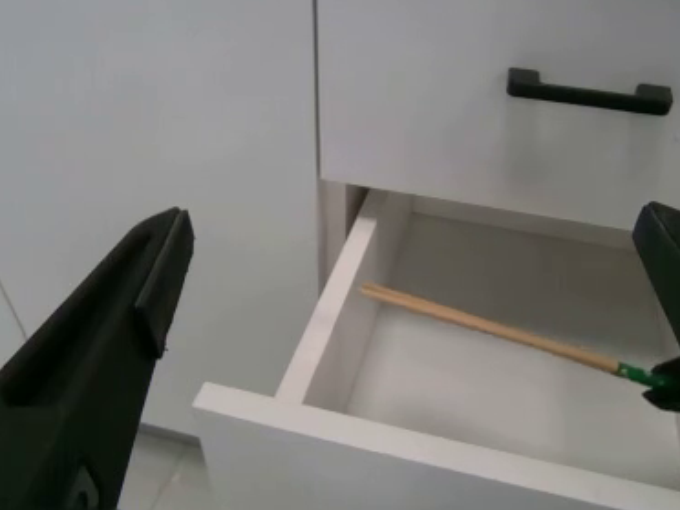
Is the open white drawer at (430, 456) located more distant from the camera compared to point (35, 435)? yes
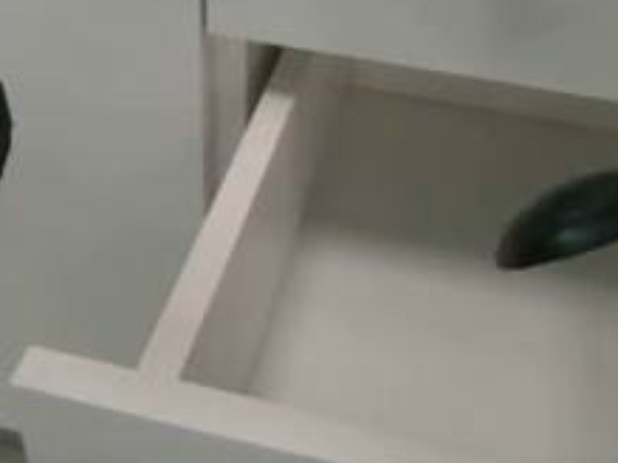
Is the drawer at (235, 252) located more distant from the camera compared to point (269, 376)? no
